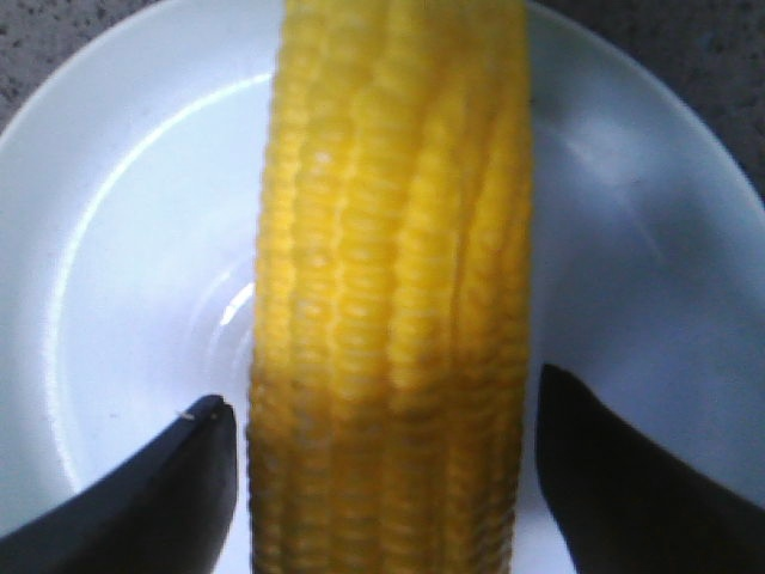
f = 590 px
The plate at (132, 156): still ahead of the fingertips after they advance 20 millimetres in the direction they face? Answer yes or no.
yes
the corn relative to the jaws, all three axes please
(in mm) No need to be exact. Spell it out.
left by one millimetre, up by forty-three millimetres, back by twenty-one millimetres
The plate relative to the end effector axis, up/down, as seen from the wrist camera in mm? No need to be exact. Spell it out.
up by forty-nine millimetres
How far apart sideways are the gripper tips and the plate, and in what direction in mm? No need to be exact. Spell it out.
left by fifty-eight millimetres
